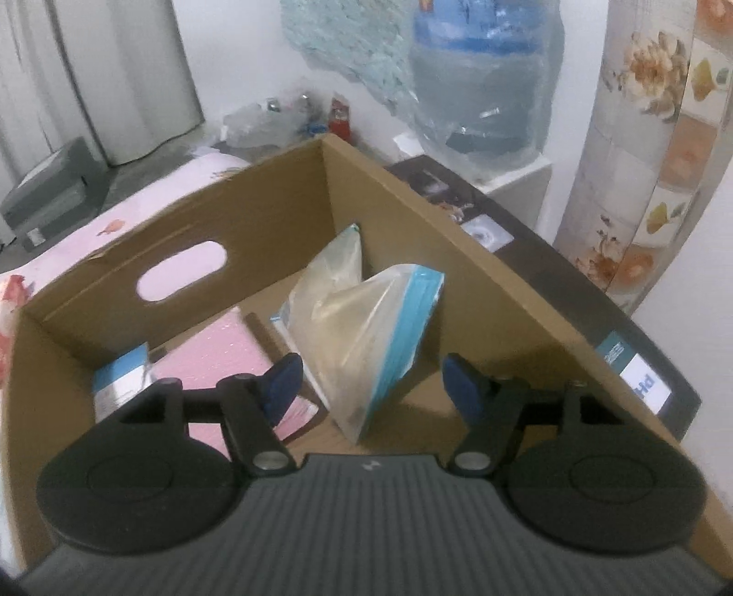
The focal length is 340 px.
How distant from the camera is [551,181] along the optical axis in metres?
0.654

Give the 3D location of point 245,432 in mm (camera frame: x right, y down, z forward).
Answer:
(-27, 32, 65)

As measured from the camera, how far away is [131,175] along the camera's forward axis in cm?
163.9

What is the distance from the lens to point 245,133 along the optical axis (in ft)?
4.942

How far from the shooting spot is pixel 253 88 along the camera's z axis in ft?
5.451

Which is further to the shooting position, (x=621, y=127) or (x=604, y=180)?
(x=604, y=180)

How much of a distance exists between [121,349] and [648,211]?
1.982 feet

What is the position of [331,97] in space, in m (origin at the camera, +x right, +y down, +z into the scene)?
(-0.199, -0.903, 1.493)

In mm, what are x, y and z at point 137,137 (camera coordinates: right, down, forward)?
(-1513, -937, 1673)

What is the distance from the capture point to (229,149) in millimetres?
1562

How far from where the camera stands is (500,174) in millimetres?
597

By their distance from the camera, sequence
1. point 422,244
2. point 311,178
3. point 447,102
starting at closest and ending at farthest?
point 422,244 → point 311,178 → point 447,102

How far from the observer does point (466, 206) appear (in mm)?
434

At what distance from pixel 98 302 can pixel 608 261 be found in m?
0.623

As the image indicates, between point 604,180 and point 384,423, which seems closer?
point 384,423

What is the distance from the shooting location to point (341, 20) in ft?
3.335

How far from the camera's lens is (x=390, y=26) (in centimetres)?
83.5

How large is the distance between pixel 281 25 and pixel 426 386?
6.452 feet

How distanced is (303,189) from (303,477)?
0.216 m

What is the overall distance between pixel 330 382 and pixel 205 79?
1.988 meters

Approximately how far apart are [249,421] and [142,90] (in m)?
2.323

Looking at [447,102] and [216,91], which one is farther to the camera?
[216,91]

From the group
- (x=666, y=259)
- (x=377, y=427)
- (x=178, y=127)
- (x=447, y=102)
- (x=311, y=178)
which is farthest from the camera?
(x=178, y=127)
